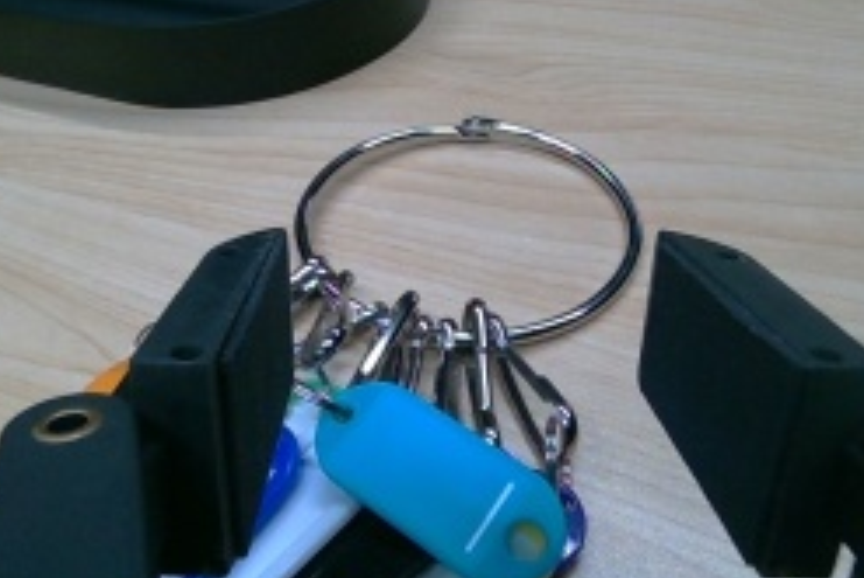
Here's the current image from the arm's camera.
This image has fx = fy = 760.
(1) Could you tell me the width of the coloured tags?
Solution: 21 millimetres.
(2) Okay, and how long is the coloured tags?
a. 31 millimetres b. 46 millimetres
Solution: b
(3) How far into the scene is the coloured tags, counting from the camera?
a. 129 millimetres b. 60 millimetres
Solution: a
